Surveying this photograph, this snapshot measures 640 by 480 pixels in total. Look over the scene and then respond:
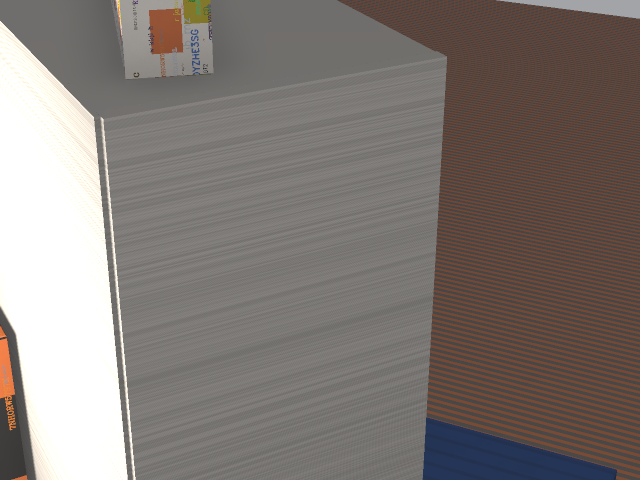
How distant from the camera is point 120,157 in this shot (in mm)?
669

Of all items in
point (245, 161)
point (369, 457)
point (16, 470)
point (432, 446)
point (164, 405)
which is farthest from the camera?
point (432, 446)

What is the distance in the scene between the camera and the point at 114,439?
788 millimetres

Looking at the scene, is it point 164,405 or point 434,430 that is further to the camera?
point 434,430

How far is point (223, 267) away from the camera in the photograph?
2.417 feet

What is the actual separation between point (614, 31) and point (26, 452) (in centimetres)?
440.1

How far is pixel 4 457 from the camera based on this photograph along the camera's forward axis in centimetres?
108.6

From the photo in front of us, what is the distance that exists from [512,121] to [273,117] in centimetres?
353.7

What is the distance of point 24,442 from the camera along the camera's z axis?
1.134m

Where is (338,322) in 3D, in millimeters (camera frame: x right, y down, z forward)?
(13, 57, 803)

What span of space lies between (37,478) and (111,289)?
0.471 meters

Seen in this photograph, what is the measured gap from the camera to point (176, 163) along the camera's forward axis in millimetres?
689

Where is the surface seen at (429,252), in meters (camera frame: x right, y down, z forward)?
(0.077, 0.009, 0.817)

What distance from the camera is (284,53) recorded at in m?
0.757

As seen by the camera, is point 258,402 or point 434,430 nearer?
point 258,402

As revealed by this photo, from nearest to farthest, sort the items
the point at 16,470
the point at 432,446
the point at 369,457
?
1. the point at 369,457
2. the point at 16,470
3. the point at 432,446

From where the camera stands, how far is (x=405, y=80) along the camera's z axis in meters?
0.744

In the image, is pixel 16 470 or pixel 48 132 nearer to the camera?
pixel 48 132

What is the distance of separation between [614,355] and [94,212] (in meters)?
2.300

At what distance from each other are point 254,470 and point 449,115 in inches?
136.69

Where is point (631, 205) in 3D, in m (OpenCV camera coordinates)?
(0.956, -0.106, 3.552)

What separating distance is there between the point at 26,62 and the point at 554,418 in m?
2.023

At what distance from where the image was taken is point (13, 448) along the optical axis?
108.7 centimetres
